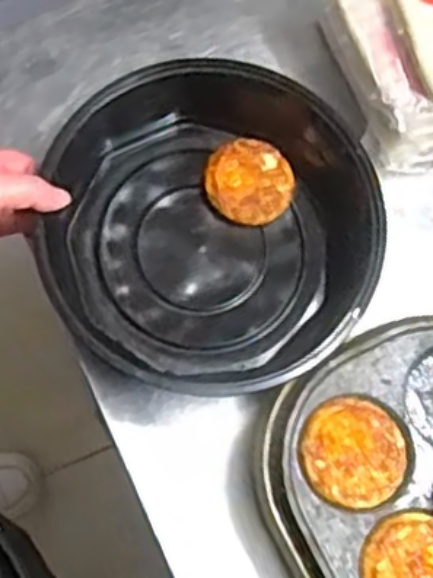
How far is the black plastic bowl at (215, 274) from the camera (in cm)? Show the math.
Endpoints: (32, 230), (386, 230)
Real size ≈ 24.3 cm
Size in the image = 386 - 32 = 354 px
Focal length ≈ 860 px
Depth = focal length · real size / size in the image = 860 · 24.3 / 354 = 59.0 cm
